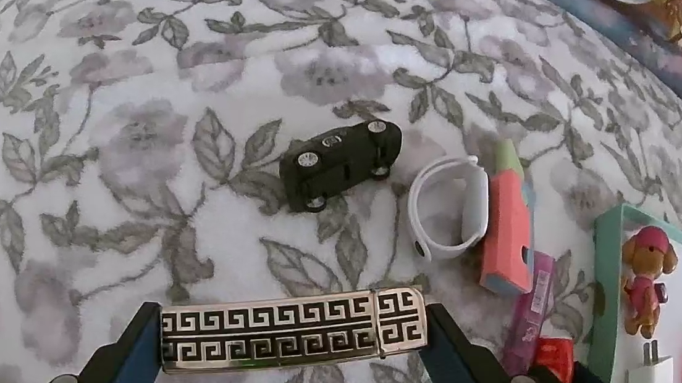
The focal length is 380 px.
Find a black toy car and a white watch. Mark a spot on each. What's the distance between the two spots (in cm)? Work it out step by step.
Black toy car: at (324, 166), depth: about 18.9 cm
White watch: at (464, 169), depth: about 19.8 cm
Gap across the image: about 8.2 cm
Depth gap = 19.8 - 18.9 = 0.9 cm
Total distance = sqrt(gap across the image^2 + depth gap^2) = sqrt(8.2^2 + 0.9^2) = 8.2 cm
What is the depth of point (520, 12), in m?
0.294
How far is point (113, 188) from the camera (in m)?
0.208
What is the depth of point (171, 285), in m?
0.190
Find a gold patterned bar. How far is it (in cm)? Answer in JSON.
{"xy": [334, 328], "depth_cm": 10.4}
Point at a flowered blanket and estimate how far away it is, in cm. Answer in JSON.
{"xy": [67, 150], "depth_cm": 21.6}
